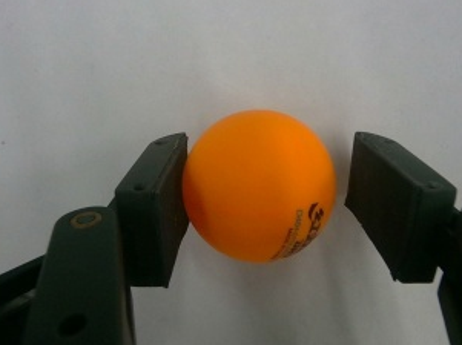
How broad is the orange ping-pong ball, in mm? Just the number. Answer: 37
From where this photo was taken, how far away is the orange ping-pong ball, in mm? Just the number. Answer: 74
